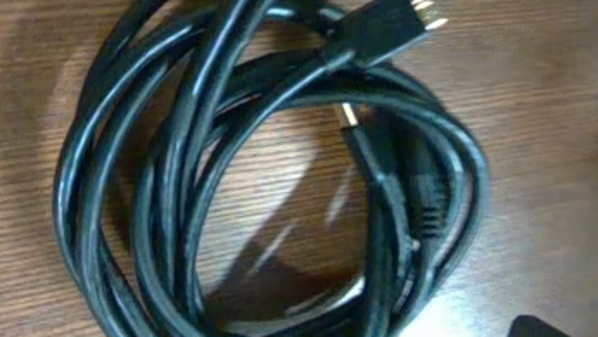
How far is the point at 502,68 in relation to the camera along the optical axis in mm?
207

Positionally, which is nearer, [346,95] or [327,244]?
[346,95]

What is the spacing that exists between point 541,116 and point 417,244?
83mm

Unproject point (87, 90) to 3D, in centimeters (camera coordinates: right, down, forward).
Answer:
(-5.5, -2.0, 14.1)

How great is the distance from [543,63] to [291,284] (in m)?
0.125

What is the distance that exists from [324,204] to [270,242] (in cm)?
2.2

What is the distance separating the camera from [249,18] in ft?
0.450

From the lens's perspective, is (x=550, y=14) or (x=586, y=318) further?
(x=586, y=318)

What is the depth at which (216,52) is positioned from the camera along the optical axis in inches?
5.35

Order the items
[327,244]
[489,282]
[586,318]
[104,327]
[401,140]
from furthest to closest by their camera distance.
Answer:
[586,318], [489,282], [327,244], [401,140], [104,327]

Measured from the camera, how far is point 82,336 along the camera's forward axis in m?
0.166

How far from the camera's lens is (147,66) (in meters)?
0.140

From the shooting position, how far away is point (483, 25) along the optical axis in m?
0.199

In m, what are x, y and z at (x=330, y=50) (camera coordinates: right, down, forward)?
(0.008, -0.030, 0.144)

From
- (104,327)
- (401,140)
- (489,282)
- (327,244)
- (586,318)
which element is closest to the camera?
(104,327)

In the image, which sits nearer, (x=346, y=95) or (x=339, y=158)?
(x=346, y=95)

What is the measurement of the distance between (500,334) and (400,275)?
0.286 ft

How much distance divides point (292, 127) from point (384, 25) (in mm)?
48

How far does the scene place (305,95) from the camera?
15.1 cm

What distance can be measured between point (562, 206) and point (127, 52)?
186 mm

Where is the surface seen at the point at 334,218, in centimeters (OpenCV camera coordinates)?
(1.2, 1.7, 19.3)

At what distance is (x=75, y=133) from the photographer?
0.439ft

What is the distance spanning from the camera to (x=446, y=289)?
0.727ft
